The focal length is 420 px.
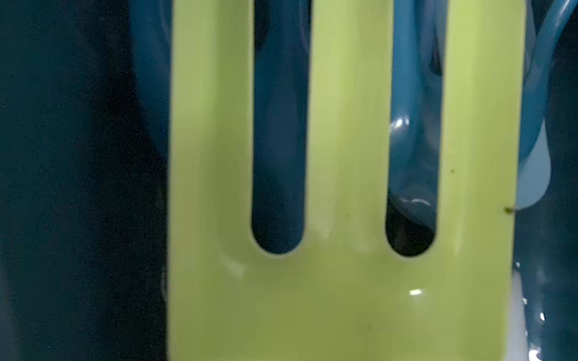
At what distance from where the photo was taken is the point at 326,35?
8.5cm

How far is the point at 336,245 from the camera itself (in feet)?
0.26

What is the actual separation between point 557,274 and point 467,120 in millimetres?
92

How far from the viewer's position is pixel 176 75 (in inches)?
3.34

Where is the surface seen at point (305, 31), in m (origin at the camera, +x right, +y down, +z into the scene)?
(0.004, -0.031, 0.099)

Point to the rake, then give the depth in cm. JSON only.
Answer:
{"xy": [342, 242], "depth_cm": 7.9}

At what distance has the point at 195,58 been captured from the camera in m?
0.09

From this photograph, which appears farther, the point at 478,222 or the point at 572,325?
the point at 572,325

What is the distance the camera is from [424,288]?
3.06 inches

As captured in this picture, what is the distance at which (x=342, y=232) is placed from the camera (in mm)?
79

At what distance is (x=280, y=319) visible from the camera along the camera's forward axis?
0.08 meters

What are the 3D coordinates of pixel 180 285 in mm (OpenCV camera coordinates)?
(-19, 19, 79)

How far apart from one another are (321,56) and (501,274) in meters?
0.05

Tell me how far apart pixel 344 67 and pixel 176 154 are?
36mm

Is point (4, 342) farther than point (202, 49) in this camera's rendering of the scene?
No

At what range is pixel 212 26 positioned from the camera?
0.09 metres

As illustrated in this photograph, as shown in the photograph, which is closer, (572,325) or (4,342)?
(4,342)

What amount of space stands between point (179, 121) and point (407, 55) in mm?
52
